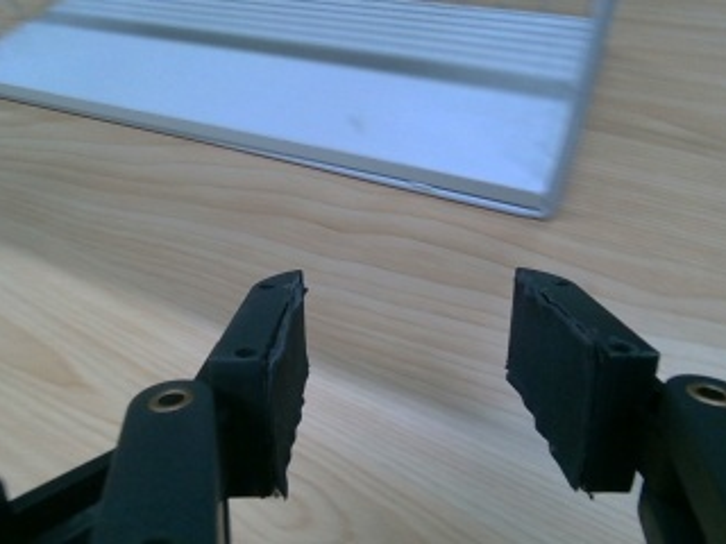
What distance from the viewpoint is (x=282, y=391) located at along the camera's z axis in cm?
7.8

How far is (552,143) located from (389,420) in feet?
0.475

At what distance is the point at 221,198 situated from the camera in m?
0.247

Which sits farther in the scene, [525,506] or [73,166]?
[73,166]

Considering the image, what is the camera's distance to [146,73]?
302mm

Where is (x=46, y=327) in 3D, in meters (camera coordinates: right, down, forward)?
(-0.134, 0.024, 0.209)

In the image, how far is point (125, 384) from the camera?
18.8cm

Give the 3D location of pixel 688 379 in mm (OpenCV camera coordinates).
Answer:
(46, 15, 69)

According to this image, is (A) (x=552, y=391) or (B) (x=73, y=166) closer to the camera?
(A) (x=552, y=391)

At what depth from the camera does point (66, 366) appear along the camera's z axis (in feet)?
0.642

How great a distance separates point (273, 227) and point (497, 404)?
12.7 cm

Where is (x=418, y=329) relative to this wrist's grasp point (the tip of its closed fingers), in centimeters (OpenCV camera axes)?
(1.2, 1.6, 7.8)

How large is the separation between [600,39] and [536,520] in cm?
25.9

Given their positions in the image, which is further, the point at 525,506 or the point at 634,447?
the point at 525,506

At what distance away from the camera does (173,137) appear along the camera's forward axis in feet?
0.929

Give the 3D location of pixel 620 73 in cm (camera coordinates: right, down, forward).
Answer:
(14.5, -11.2, 27.5)

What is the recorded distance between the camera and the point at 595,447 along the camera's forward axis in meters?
0.073

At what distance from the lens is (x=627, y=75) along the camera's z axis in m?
0.273

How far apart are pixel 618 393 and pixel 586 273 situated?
139 mm

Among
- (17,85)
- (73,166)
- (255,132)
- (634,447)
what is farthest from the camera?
(17,85)

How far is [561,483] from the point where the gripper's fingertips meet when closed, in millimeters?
88

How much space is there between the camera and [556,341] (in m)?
0.082

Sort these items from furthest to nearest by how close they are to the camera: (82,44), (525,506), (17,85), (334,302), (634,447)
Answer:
(82,44)
(17,85)
(334,302)
(525,506)
(634,447)

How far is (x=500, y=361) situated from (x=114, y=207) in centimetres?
20.2

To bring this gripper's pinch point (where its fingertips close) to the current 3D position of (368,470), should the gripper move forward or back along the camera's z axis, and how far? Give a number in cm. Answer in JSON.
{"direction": "forward", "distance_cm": 4.8}

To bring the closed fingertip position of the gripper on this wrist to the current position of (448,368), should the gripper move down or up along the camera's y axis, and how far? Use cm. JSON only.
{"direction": "down", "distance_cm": 2.9}

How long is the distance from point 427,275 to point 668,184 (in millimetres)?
120
